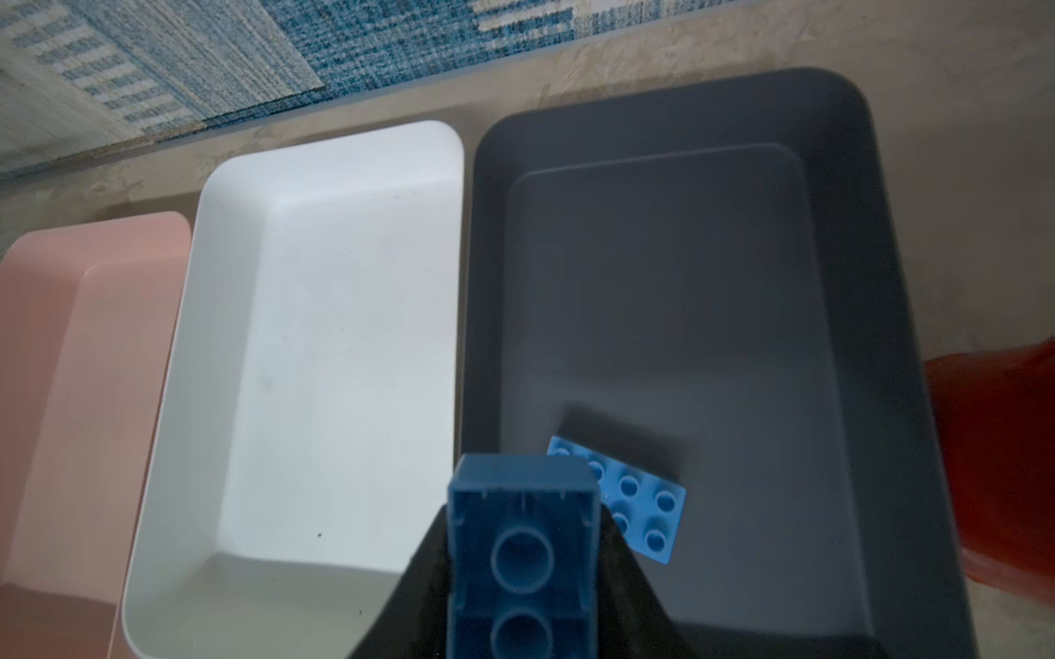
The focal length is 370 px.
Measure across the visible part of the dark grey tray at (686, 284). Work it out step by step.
Actual span ~ 18.8 cm
Opposite edges: (461, 439), (919, 355)
Apparent span = sqrt((919 - 461)**2 + (439 - 355)**2) = 466 px
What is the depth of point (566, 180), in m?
0.23
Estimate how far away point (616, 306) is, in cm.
20.8
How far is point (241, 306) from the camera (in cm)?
25.9
